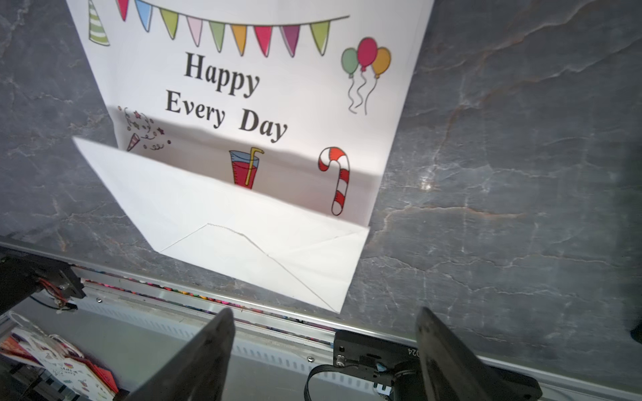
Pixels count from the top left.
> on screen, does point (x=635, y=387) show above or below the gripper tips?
below
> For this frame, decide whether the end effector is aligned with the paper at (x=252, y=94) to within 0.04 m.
no
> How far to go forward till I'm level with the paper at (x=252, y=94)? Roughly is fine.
0.09 m
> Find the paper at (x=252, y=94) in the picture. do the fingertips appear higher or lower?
lower
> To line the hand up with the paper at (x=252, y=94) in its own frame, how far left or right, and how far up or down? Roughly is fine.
left by 0.04 m, up by 0.08 m
